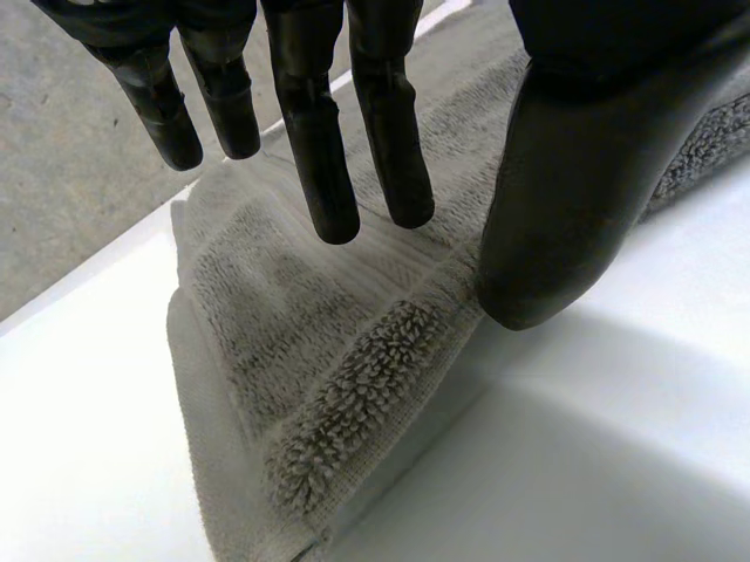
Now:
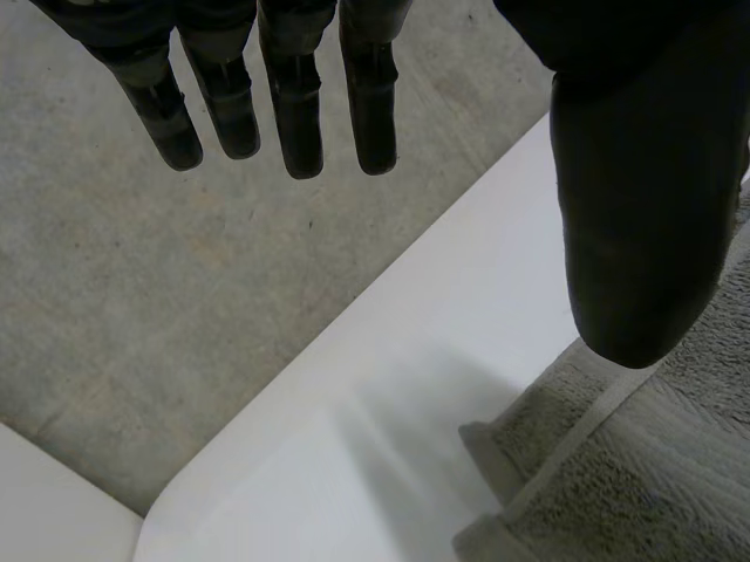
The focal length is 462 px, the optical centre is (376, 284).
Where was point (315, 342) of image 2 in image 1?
[115, 241]
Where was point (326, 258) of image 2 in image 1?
[132, 158]
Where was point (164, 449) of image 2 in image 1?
out of view
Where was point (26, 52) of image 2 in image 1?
out of view
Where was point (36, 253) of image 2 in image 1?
out of view
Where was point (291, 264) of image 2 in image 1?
[91, 158]
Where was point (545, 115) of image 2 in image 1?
hidden
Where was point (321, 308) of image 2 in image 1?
[125, 209]
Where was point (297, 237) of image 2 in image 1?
[99, 131]
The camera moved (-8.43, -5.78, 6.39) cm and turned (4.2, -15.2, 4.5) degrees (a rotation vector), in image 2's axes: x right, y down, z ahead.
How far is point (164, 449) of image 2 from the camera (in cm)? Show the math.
Match in image 1: out of view, so can't triangulate
Estimated depth ≈ 50.9 cm
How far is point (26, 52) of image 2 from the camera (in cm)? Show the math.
Match in image 1: out of view, so can't triangulate
Estimated depth ≈ 41.6 cm
